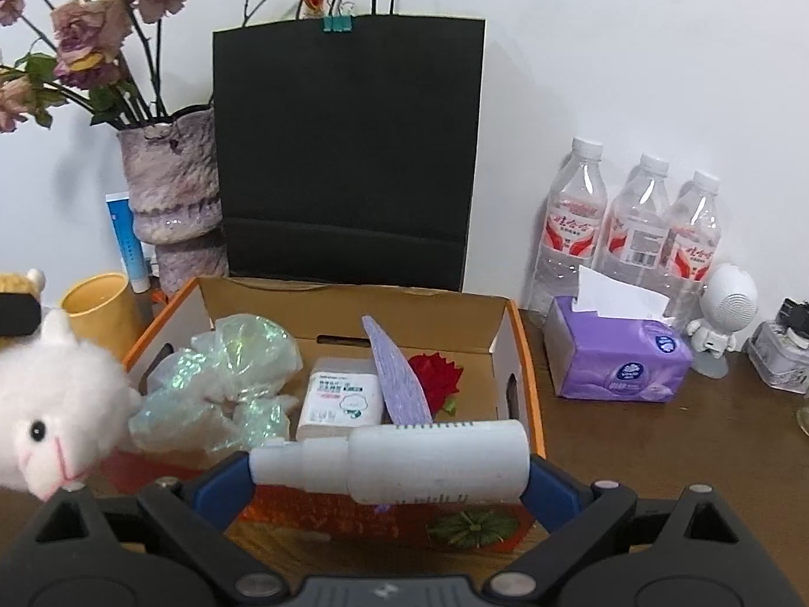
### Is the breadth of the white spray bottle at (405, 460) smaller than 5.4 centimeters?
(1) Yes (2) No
1

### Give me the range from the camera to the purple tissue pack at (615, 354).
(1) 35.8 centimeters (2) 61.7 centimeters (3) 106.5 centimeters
1

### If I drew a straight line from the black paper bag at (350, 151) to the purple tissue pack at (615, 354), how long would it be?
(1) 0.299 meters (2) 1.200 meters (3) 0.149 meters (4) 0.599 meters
1

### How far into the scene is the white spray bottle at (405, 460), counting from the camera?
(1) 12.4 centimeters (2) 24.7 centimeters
1

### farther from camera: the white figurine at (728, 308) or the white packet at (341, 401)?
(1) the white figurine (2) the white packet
1

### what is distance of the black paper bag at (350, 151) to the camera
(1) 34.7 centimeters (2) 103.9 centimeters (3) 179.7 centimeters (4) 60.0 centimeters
1

